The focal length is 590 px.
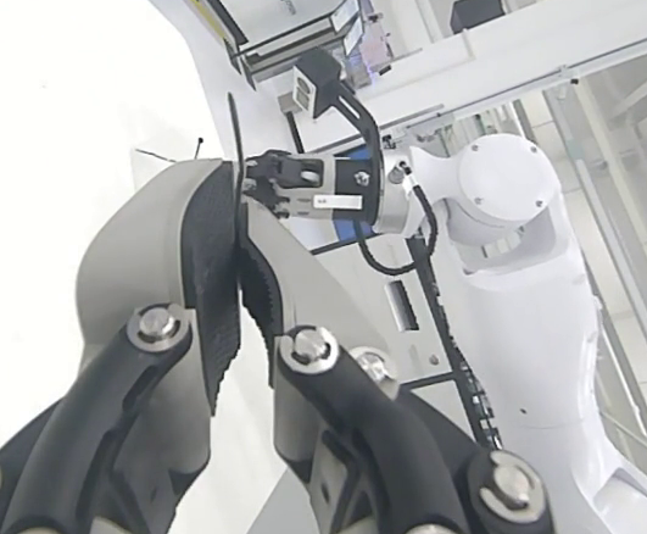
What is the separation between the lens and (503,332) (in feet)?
1.55

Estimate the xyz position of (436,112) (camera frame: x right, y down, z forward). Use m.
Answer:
(0.812, -1.133, 4.054)

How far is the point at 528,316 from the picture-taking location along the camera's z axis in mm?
468

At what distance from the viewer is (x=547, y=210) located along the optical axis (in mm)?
467

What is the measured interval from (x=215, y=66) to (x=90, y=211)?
3020mm

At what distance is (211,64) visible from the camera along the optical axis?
3031mm

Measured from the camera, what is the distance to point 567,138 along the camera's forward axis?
218.04 inches

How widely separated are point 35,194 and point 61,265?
0.154 ft

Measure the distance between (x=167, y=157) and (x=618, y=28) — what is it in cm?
396.5

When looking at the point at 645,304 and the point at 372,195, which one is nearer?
the point at 372,195

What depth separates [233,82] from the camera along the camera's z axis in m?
3.45

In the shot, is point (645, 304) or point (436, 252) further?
point (645, 304)

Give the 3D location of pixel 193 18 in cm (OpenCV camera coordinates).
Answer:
(-74.6, -143.5, 295.6)

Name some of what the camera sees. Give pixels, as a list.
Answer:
- thin black zip tie [238, 135]

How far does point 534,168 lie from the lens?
449mm

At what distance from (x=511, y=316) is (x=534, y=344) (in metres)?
0.03

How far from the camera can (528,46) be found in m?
3.84
